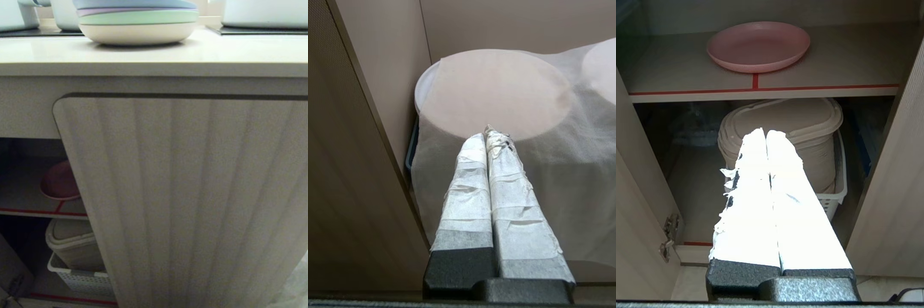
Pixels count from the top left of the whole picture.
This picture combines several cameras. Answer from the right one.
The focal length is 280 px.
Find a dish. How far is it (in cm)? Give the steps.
Position in the image: (759, 46)
Edges: (707, 47), (809, 47)
Size in pixels = 809 - 707 = 102 px
Actual size ~ 19.5 cm
Depth = focal length * actual size / size in pixels = 280 * 19.5 / 102 = 53.5 cm
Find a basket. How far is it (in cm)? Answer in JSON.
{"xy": [831, 201], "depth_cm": 57.6}
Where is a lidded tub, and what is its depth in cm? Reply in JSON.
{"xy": [784, 124], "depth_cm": 53.6}
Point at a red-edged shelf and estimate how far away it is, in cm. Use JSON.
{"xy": [763, 90], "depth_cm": 46.5}
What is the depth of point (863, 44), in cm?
54.4
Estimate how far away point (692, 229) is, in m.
0.772
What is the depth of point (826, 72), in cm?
48.5
